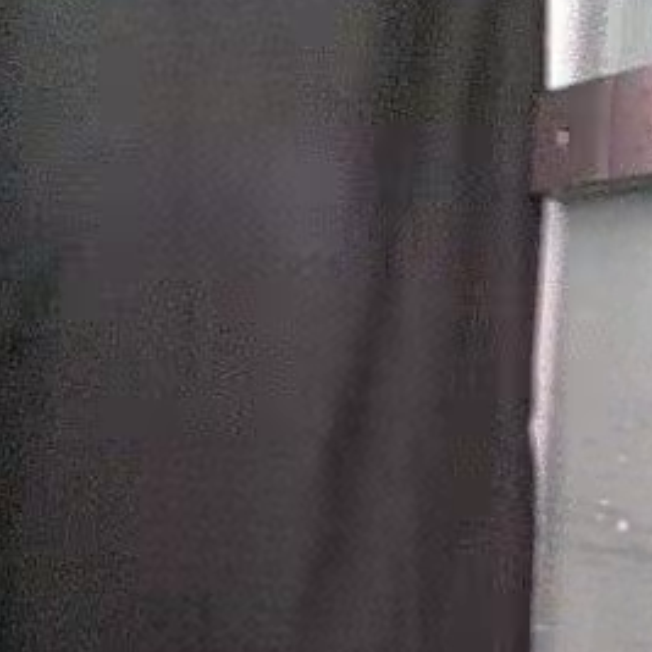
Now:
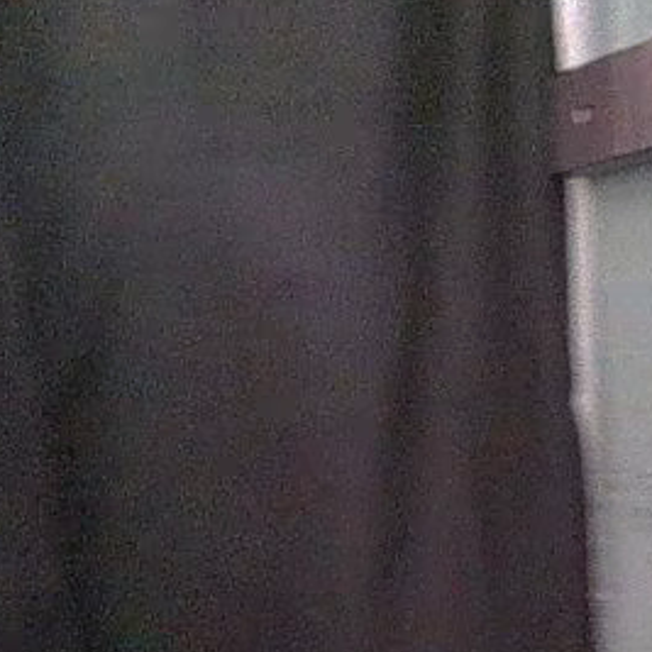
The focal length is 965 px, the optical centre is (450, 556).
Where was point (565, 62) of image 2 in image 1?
[552, 80]
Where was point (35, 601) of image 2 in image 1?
out of view
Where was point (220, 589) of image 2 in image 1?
[142, 587]
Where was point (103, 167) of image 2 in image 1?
[57, 132]
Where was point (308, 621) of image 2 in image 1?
[232, 628]
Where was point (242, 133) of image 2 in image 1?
[210, 114]
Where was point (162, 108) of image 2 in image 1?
[126, 78]
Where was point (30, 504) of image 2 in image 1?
out of view
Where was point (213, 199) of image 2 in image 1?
[172, 178]
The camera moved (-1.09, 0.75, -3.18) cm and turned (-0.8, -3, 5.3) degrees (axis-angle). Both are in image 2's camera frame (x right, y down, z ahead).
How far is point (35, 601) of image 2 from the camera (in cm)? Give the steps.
Same point in image 1: out of view, so can't triangulate
Estimated depth ≈ 82.0 cm
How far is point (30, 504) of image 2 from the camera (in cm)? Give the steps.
Same point in image 1: out of view, so can't triangulate
Estimated depth ≈ 80.2 cm
